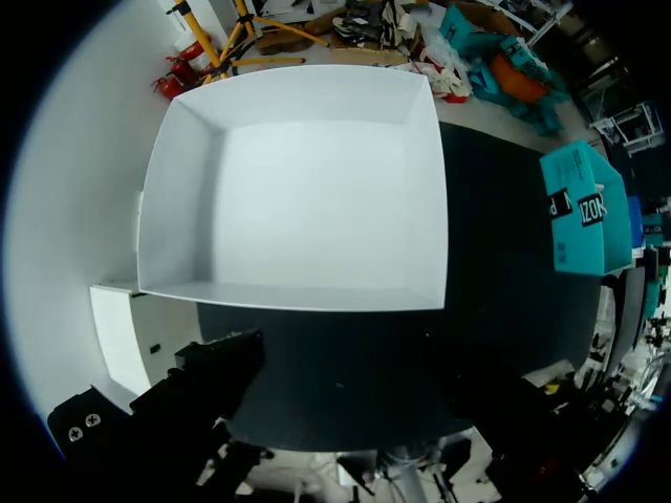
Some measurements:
Of the point at column 348, row 416 and the point at column 395, row 111, the one sitting further away is the point at column 348, row 416.
Seen from the camera, the point at column 355, row 181 lies at a depth of 13 inches.
Comparing the point at column 161, row 269 and the point at column 492, row 107, the more distant object is the point at column 492, row 107.
Seen from the camera, the point at column 527, row 259 lies at a depth of 14 inches.
The point at column 432, row 239 sits 9 inches from the camera.
The 3D distance between the point at column 161, row 269 and the point at column 432, row 239 comes to 15 inches.
